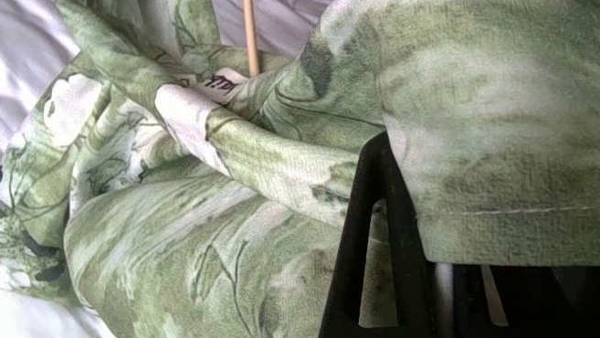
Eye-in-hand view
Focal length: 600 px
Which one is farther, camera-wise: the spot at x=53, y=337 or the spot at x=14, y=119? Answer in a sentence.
Comparing the spot at x=14, y=119 and the spot at x=53, y=337, the more distant object is the spot at x=14, y=119.
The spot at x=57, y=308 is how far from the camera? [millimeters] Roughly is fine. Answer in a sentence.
The distance from the camera to the spot at x=57, y=308 is 420 millimeters.
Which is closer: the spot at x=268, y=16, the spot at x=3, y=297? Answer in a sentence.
Comparing how far the spot at x=268, y=16 and the spot at x=3, y=297 are from the camera, the nearer is the spot at x=3, y=297.
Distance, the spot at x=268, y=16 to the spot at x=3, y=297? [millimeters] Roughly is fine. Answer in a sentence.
From the spot at x=268, y=16 to the spot at x=3, y=297 it is 404 millimeters.
